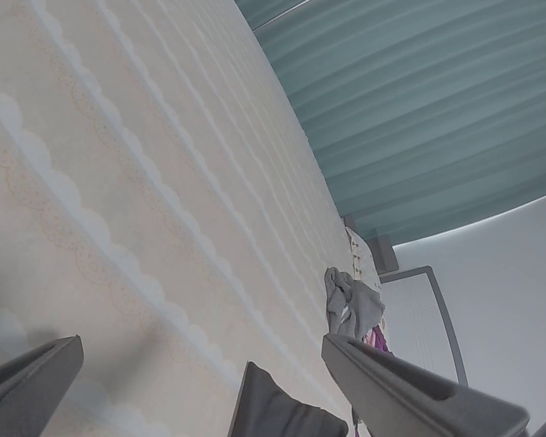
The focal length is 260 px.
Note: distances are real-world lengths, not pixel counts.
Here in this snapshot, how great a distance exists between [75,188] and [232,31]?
750mm

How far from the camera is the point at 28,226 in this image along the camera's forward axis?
0.093 meters

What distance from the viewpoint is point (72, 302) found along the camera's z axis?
10.6cm

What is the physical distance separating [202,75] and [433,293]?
1.682 m

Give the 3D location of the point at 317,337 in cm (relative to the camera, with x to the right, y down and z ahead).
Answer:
(9.0, 22.3, 48.5)

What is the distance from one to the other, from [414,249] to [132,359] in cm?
204.4

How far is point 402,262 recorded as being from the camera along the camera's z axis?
179.4 centimetres

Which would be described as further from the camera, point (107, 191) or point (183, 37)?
point (183, 37)

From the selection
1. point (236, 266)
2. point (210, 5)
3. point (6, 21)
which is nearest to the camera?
point (6, 21)

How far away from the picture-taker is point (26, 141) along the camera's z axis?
9.8 cm

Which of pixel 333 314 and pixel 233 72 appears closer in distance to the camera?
pixel 233 72

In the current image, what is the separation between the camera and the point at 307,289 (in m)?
0.501

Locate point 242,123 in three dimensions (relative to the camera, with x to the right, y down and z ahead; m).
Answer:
(-0.047, -0.160, 0.429)

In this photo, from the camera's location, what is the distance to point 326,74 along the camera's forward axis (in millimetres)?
1391

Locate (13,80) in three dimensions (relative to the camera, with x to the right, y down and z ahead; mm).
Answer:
(-145, -83, 92)

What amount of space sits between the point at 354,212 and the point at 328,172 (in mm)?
363

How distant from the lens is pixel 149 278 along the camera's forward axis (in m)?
0.162

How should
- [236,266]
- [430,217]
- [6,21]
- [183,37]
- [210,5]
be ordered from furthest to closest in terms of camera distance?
[430,217]
[210,5]
[183,37]
[236,266]
[6,21]

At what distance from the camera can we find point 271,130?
24.22 inches

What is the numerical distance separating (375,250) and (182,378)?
1908 mm

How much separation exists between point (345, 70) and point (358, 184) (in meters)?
0.713

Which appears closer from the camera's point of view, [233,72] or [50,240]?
[50,240]

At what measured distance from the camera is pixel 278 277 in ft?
1.240
